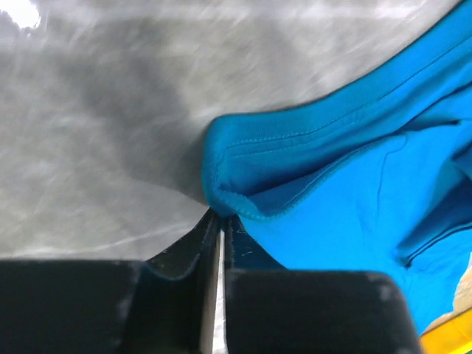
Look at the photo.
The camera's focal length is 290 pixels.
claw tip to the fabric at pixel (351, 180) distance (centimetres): 8
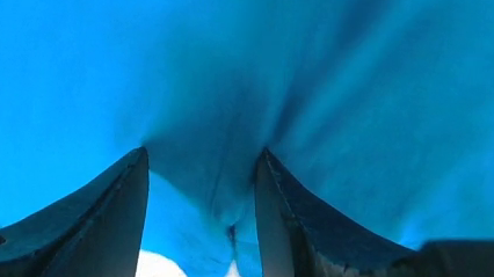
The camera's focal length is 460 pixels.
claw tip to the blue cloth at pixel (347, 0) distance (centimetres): 7
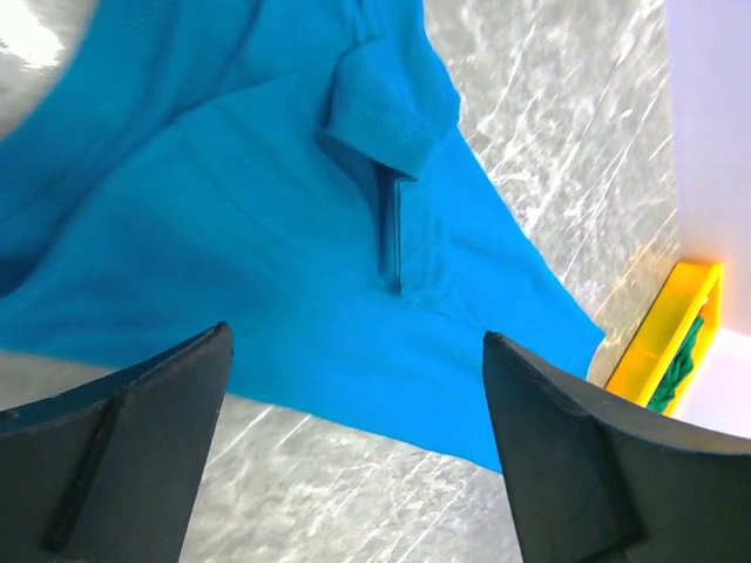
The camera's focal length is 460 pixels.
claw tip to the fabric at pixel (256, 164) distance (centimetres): 11
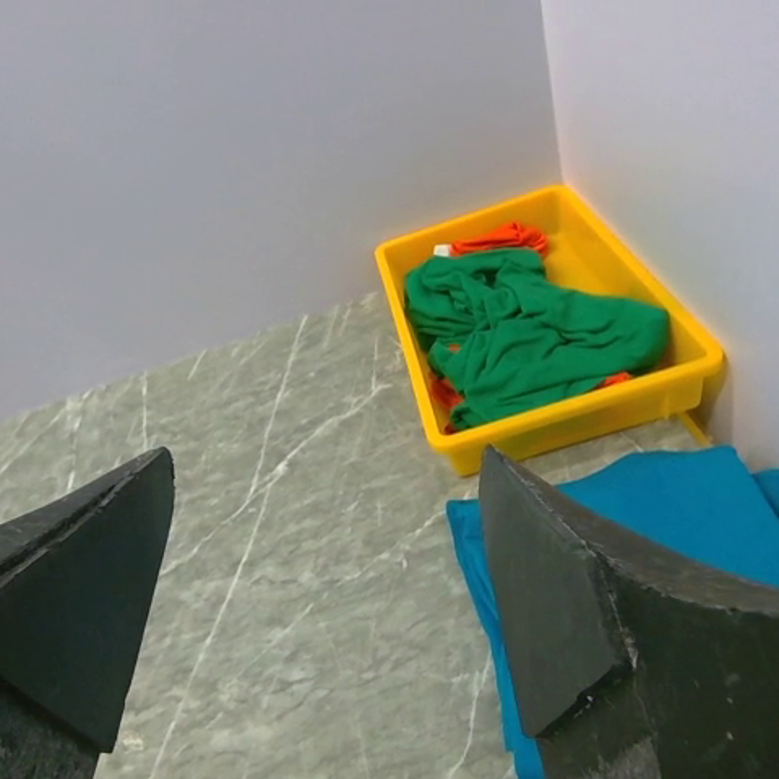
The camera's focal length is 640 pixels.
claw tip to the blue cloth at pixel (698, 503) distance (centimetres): 41
